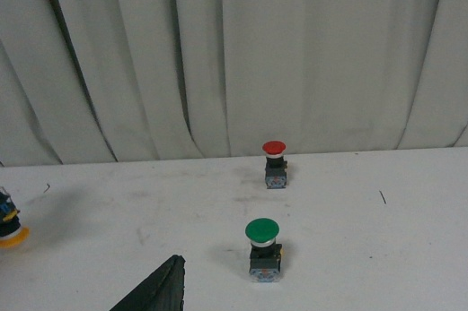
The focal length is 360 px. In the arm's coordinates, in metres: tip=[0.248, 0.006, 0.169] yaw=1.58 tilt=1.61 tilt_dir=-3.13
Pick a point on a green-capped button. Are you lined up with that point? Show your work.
Green-capped button: pixel (262, 229)
Spot straight below the gripper: below the image
Gap right in the image ≈ -0.043 m
Gap up in the image ≈ 0.249 m
Image right, in the arm's axes = (cos(yaw), sin(yaw)) = (cos(1.58), sin(1.58)) = (-0.009, 1.000)
Image up, in the arm's axes = (-sin(yaw), cos(yaw)) = (-1.000, -0.009)
Move = gap right * image right + gap up * image up = -0.043 * (-0.009, 1.000) + 0.249 * (-1.000, -0.009) = (-0.249, -0.045) m
Target = tip + move = (0.248, 0.006) + (-0.249, -0.045) = (-0.001, -0.039) m
Distance to move = sqrt((-0.249)^2 + (-0.045)^2) = 0.253 m
Lined up (within 0.02 m)? 0.253 >= 0.02, so no
